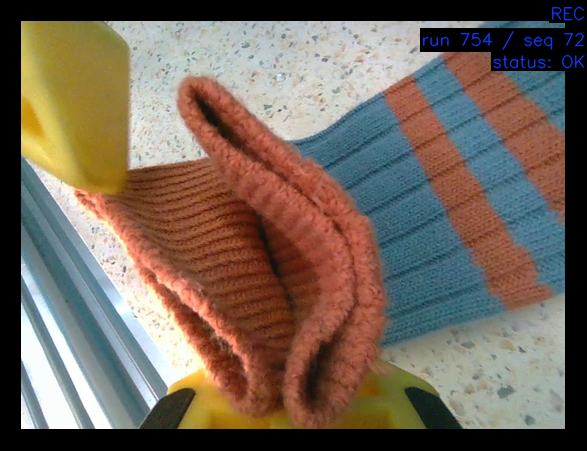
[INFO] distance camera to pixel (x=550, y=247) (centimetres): 8.0
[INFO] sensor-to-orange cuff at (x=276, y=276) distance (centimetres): 7.2
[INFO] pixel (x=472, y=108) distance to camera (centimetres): 9.4
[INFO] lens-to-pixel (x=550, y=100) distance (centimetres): 8.5
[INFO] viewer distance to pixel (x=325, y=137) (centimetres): 11.4
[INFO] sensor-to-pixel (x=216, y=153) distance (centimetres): 6.3
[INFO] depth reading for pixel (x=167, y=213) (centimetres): 7.2
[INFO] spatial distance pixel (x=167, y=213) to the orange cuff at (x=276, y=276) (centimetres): 2.7
